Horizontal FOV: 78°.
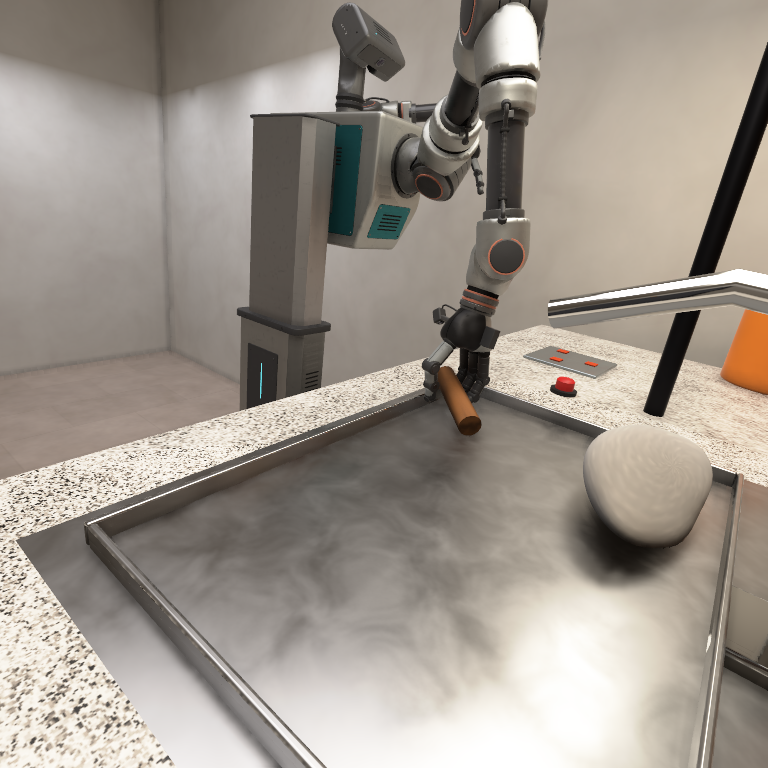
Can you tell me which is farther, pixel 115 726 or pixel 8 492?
pixel 8 492

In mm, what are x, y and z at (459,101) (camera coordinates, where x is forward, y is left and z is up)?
(788, -126, 471)

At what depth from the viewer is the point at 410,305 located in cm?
217.7

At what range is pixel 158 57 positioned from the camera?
9.740ft

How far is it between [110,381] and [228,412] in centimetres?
85.3

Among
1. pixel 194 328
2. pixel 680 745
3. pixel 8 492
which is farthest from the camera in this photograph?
pixel 194 328

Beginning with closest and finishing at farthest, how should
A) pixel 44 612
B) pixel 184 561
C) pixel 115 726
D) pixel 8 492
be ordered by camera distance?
pixel 115 726 < pixel 44 612 < pixel 184 561 < pixel 8 492

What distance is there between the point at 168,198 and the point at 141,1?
1.09m

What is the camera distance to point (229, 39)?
100.88 inches

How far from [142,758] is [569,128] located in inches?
74.94

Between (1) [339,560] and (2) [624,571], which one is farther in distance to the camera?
(2) [624,571]

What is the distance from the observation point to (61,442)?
222.5 cm

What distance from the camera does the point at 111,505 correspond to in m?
0.46

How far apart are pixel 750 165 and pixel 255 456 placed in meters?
0.87

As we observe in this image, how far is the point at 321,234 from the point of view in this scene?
1.02 m

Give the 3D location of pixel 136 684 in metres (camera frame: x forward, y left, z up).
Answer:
(0.303, 0.159, -0.193)

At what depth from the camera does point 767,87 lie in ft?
2.33

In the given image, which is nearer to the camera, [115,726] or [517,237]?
[115,726]

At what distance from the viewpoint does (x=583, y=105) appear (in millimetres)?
1582

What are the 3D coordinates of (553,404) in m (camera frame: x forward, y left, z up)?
(0.889, -0.319, -0.039)

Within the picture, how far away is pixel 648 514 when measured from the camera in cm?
47.2

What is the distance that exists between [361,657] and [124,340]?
11.627 feet

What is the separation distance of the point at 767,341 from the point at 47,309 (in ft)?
11.49
